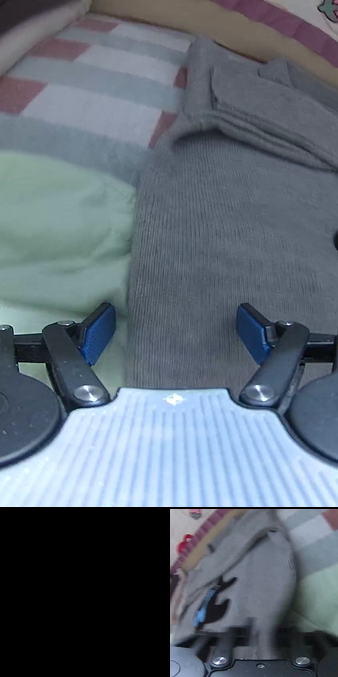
- Depth to the surface at (315, 534), please. (in cm)
- 20.7 cm
- Depth to the surface at (228, 586), please. (in cm)
- 32.2 cm
- Depth to the surface at (333, 544), please. (in cm)
- 17.1 cm
- Depth to the surface at (337, 574), please. (in cm)
- 14.9 cm
- Depth to the surface at (180, 591), please. (in cm)
- 77.8 cm
- Depth to the surface at (223, 587), please. (in cm)
- 34.2 cm
- How far from the surface at (315, 534) is the surface at (337, 574) in cm?
- 9.7 cm
